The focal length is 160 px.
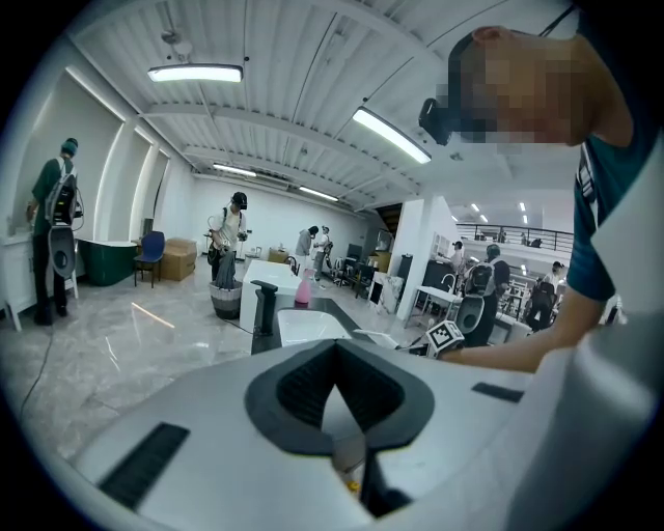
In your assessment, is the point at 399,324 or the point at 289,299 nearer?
the point at 289,299

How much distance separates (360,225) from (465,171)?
369.5cm

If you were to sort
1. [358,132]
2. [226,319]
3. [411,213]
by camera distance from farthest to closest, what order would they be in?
[411,213] → [358,132] → [226,319]

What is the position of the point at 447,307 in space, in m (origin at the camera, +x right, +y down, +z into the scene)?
(1.720, 0.639, 1.933)

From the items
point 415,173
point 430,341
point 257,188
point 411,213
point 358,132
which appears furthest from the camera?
point 257,188

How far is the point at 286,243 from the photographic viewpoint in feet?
16.14

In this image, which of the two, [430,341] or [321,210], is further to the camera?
[321,210]

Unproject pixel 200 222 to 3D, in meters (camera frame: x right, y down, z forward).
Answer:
(-4.013, -1.294, 3.931)

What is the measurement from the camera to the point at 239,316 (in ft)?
5.71

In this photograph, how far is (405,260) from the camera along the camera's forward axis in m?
3.46

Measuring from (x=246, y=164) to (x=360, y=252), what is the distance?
4034 millimetres

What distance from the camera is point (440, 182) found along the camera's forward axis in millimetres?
2476

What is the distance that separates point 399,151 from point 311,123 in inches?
57.71

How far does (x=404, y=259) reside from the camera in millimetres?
3494

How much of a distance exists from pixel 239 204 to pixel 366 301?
10.680 ft

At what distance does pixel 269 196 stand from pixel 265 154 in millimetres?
1589

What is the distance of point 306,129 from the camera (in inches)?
78.33

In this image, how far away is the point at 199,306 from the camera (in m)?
1.70

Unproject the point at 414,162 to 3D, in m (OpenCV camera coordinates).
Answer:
(1.442, -1.753, 2.210)

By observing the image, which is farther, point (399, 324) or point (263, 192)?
point (263, 192)

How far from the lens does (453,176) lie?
7.137 ft

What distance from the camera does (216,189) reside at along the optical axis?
12.696 feet

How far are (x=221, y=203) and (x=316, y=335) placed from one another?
5193mm
